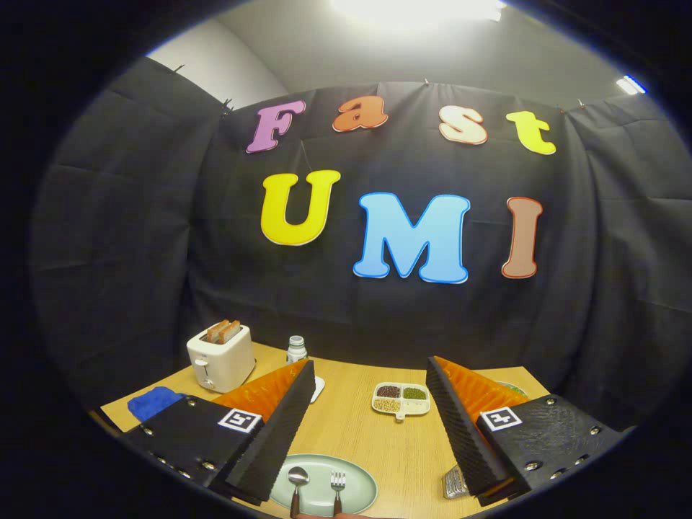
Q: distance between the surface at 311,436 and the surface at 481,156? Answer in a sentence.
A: The direct distance between the surface at 311,436 and the surface at 481,156 works out to 1.076 meters.
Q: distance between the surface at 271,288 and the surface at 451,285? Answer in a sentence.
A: The direct distance between the surface at 271,288 and the surface at 451,285 works out to 0.643 meters.
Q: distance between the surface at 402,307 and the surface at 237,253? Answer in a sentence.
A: The direct distance between the surface at 402,307 and the surface at 237,253 works out to 0.698 meters.
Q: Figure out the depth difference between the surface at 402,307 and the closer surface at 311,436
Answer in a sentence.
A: Relative to the surface at 311,436, the surface at 402,307 is further back by 0.360 meters.
